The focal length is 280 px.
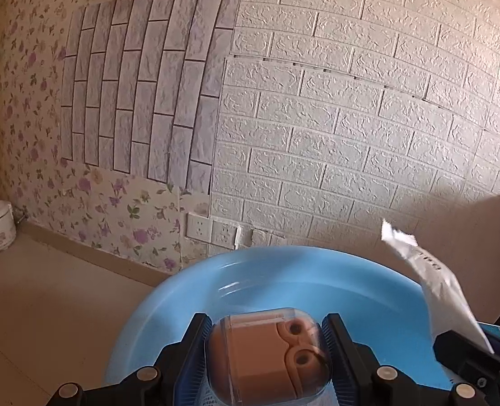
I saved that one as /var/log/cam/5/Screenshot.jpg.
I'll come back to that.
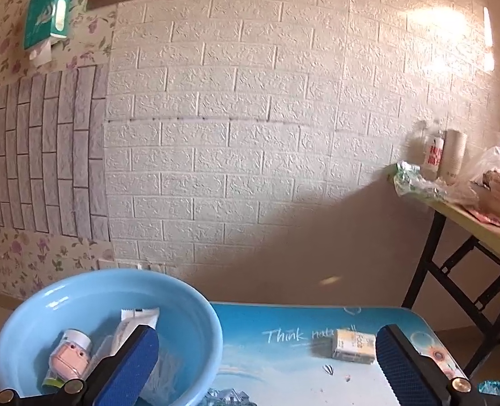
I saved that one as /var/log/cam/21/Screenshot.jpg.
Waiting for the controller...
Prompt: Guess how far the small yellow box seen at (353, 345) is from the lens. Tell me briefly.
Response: Close to 32.8cm.

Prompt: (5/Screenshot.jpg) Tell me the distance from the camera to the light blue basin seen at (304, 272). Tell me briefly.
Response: 22.8cm.

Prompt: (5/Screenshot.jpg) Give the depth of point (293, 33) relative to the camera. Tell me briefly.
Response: It's roughly 59.0cm from the lens.

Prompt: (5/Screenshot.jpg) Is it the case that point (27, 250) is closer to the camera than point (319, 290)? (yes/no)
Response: no

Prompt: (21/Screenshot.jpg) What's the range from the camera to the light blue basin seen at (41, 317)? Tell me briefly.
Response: Somewhere near 25.2cm.

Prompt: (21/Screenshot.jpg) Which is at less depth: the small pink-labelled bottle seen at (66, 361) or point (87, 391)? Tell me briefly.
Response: Point (87, 391) is closest.

